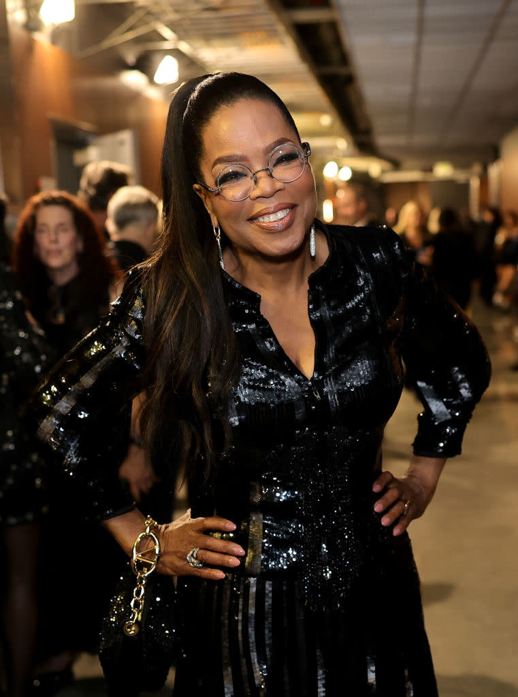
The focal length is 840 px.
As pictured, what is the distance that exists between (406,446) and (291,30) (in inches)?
172

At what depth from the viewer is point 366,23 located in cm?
761

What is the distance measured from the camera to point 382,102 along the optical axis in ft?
41.7

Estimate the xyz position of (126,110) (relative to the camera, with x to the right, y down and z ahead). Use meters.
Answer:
(-1.41, -2.53, 8.91)

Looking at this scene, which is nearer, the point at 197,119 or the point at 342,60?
the point at 197,119

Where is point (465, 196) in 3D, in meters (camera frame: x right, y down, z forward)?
(7.85, -5.77, 31.77)

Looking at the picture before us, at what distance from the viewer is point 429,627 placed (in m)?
3.40

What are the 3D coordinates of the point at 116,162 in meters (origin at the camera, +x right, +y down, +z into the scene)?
(-1.38, -1.81, 8.12)

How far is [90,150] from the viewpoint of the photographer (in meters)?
7.92

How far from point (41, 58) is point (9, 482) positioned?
4956 mm

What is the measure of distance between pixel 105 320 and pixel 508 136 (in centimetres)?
1725

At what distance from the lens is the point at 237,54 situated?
938cm

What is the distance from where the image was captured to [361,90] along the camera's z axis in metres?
11.6

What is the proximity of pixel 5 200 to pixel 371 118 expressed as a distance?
12.5 meters

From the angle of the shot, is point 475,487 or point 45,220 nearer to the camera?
point 45,220

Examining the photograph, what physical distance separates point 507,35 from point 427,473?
7.53m

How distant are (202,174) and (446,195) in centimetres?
3170

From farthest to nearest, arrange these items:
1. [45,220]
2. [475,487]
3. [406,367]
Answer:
[475,487] → [45,220] → [406,367]

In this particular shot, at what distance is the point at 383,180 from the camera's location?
105 ft

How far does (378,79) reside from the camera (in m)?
10.6

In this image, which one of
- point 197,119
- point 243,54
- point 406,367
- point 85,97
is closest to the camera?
point 197,119

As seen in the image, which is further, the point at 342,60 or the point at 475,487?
the point at 342,60

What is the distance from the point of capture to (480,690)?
297 centimetres
